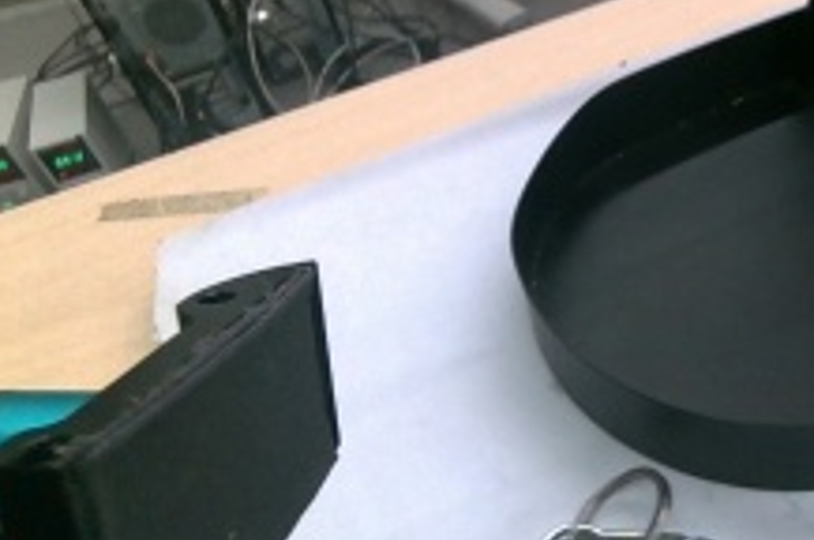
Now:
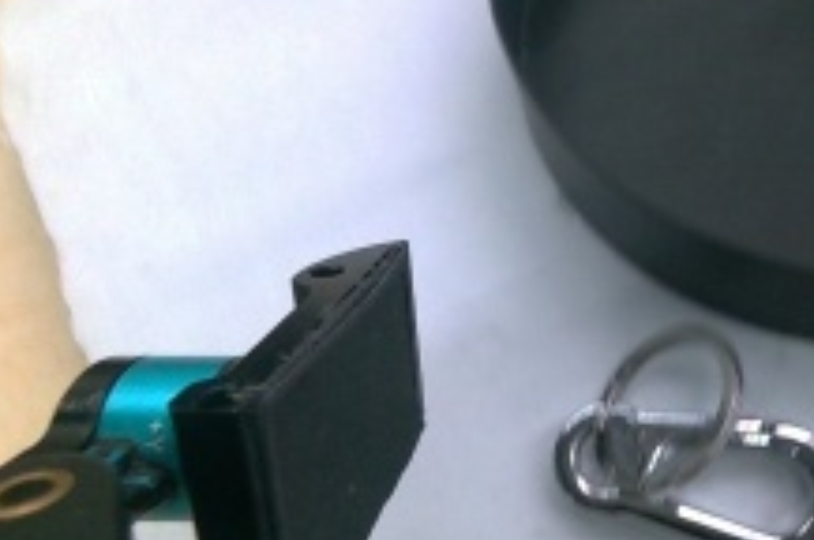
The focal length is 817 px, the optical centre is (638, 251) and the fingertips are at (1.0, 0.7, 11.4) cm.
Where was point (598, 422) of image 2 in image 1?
[569, 535]
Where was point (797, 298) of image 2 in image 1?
[711, 442]
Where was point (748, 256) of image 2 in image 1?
[673, 409]
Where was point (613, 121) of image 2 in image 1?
[595, 329]
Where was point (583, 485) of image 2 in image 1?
out of view
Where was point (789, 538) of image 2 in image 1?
out of view
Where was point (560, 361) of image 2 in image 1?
[546, 499]
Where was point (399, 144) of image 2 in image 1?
[439, 344]
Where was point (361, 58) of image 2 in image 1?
[417, 284]
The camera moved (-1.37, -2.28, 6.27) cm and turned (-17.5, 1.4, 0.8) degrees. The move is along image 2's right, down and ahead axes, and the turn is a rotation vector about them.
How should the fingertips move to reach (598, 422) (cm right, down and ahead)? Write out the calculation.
Same point in image 1: (569, 535)
Lens distortion: small
With the camera's turn undone = (569, 535) rotated by (17.5, -1.4, -0.8) degrees = (555, 276)
Shift in y = 276 - 422 = -146 px
Pixels from centre = 276 - 251 = 25 px
Depth = (focal length * move down - pixels from centre * move ahead) / shift = (817 * (-2.28) - 25 * 6.27) / (-146) = (-1862.76 - 156.75) / (-146) = -2019.51 / (-146) = 13.8 cm
Right of the camera = (x - centre x) * depth / focal length = (598 - 638) * 13.8 / 817 = -0.7 cm
Down from the camera = (y - centre y) * depth / focal length = (422 - 251) * 13.8 / 817 = 2.9 cm
Offset = (right, down, depth) - fingertips = (-0.7, 2.9, 13.8) - (1.0, 0.7, 11.4) = (-1.7, 2.2, 2.4) cm
Between the fingers? no
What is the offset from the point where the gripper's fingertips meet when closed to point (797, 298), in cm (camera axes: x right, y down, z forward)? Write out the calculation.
Same point in image 1: (711, 442)
Lens distortion: small
With the camera's turn undone = (711, 442) rotated by (17.5, -1.4, -0.8) degrees = (690, 188)
Shift in y = 188 - 298 = -110 px
Pixels from centre = 188 - 251 = -63 px
Depth = (focal length * move down - pixels from centre * move ahead) / shift = (817 * (-2.28) - (-63) * 6.27) / (-110) = (-1862.76 - (-395.01)) / (-110) = -1467.75 / (-110) = 13.3 cm
Right of the camera = (x - centre x) * depth / focal length = (797 - 638) * 13.3 / 817 = 2.6 cm
Down from the camera = (y - centre y) * depth / focal length = (298 - 251) * 13.3 / 817 = 0.8 cm
Offset = (right, down, depth) - fingertips = (2.6, 0.8, 13.3) - (1.0, 0.7, 11.4) = (1.6, 0.1, 1.9) cm
Between the fingers? no
